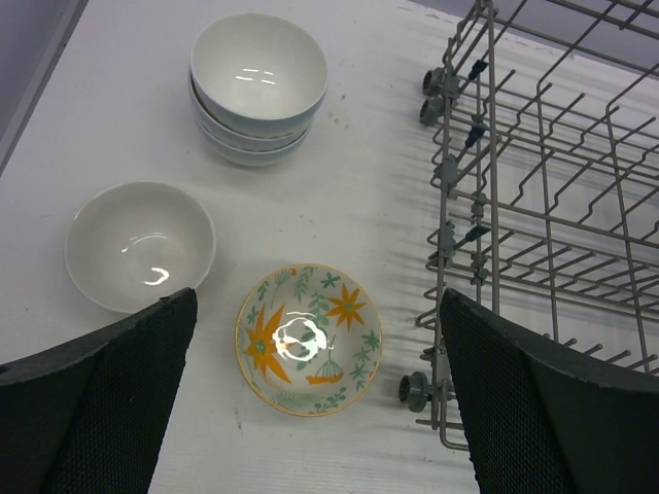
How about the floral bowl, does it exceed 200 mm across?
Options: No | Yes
No
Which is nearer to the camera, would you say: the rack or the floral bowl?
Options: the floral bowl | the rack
the floral bowl
